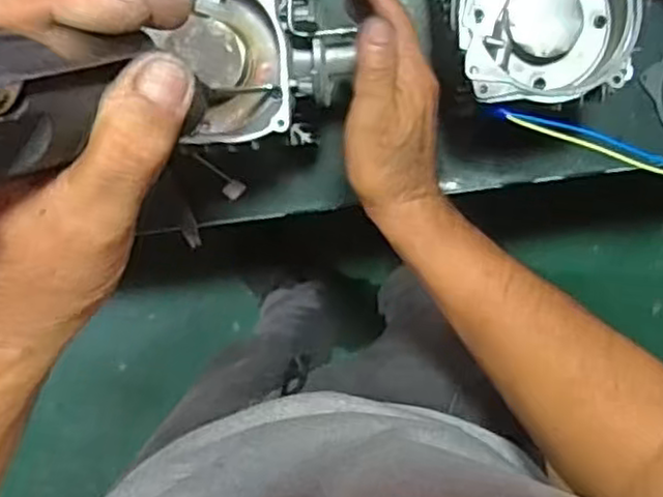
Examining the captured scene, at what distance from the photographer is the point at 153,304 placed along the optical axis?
59.27 inches

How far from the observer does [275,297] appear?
130.0 centimetres

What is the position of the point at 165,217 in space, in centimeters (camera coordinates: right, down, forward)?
(-14.6, -3.1, 67.6)

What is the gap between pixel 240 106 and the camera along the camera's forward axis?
49.4 cm

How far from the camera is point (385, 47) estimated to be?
41.7 centimetres

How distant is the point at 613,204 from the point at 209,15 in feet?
3.49

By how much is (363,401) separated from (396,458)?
0.396 feet

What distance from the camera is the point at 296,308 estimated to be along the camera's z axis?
120.3 centimetres

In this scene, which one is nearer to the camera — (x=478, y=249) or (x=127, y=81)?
(x=127, y=81)

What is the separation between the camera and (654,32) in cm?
62.7

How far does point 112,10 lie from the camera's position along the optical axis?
0.729 feet

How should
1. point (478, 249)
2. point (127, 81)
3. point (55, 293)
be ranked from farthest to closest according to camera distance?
point (478, 249)
point (55, 293)
point (127, 81)

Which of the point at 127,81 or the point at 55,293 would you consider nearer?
the point at 127,81

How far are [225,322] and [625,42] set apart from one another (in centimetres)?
110.8

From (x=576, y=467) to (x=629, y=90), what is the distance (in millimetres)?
388

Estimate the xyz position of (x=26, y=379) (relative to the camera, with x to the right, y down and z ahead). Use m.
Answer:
(-0.108, 0.045, 0.287)

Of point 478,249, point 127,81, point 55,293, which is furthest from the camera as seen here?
point 478,249

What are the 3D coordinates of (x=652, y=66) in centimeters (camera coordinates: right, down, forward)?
(30.3, -17.1, 63.0)

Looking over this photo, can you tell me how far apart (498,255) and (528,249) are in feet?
3.27

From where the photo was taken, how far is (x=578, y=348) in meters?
0.39

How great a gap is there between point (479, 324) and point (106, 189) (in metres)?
0.26

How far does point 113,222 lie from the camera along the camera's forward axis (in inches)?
9.44
